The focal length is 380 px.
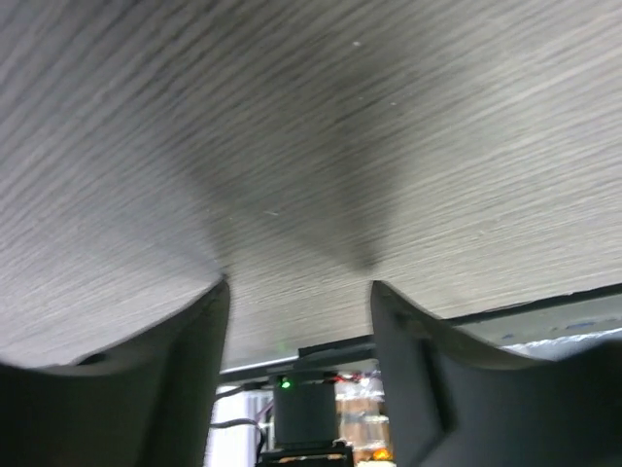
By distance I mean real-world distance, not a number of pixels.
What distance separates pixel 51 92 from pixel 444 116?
0.232ft

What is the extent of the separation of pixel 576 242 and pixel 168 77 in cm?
14.7

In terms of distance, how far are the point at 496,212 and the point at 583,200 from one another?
0.081 feet

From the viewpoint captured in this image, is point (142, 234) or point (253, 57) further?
point (142, 234)

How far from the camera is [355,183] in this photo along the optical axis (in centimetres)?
9.4

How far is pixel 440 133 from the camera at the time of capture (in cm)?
8.0

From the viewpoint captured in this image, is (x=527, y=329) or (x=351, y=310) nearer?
(x=351, y=310)

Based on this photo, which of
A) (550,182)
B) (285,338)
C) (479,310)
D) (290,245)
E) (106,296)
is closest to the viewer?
(550,182)

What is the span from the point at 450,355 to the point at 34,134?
0.09 m

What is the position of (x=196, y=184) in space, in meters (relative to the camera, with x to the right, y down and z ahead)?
(-0.027, -0.012, 0.090)

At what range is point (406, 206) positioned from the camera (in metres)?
0.11

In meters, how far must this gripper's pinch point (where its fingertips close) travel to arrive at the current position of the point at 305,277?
0.005

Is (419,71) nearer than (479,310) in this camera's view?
Yes

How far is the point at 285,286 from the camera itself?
0.16 m

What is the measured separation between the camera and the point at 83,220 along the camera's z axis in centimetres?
10.2

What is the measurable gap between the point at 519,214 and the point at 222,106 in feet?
0.31

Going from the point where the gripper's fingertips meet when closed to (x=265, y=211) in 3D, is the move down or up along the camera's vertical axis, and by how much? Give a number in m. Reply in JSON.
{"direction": "up", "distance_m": 0.025}

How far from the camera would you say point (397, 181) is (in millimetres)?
95

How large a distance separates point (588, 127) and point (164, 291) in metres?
0.15

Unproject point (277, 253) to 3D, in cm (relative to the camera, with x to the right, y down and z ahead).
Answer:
(-1.2, 0.6, 13.0)

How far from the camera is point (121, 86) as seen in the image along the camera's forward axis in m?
0.06

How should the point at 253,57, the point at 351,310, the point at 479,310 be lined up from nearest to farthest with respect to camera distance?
the point at 253,57, the point at 351,310, the point at 479,310

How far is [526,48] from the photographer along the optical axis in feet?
0.20

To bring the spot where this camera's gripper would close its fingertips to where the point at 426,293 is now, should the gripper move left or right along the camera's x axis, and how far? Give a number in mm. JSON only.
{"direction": "right", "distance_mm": 59}

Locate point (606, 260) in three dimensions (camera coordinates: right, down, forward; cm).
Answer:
(12.6, 1.0, 16.1)

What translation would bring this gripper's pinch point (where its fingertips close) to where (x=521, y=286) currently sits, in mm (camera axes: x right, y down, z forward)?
(107, 7, 38)

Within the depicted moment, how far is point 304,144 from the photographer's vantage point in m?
0.08
